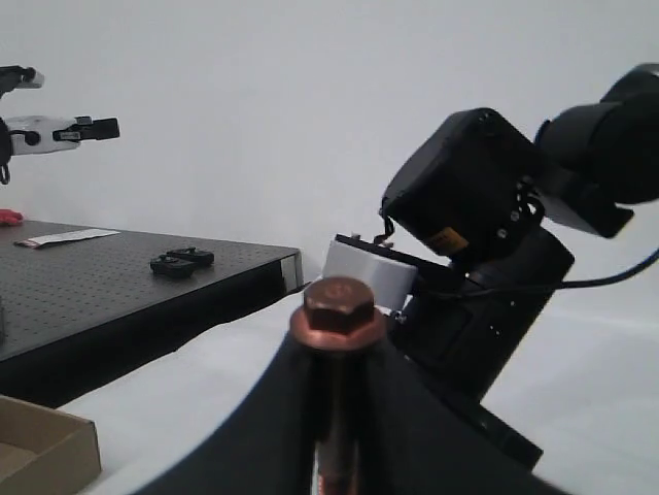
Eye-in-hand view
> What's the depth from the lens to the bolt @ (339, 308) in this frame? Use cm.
9.4 centimetres.
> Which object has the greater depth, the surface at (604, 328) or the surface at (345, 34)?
The surface at (345, 34).
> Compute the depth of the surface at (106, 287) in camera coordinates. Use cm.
83.3 centimetres.
